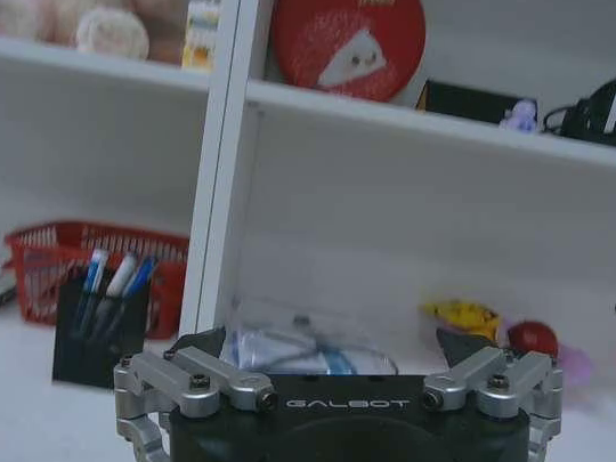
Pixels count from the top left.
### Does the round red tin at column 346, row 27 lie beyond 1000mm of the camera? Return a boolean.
False

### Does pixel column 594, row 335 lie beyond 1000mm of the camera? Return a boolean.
False

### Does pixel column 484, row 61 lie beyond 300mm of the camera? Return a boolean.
True

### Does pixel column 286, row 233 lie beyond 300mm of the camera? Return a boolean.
True

